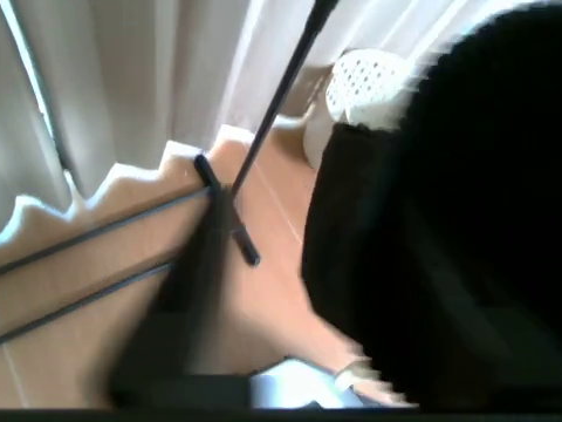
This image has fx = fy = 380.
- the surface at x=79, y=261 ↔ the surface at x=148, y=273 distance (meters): 0.18
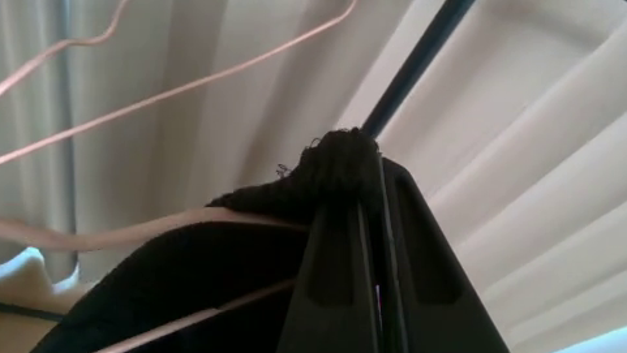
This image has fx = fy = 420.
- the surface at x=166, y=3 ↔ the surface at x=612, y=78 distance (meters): 0.63
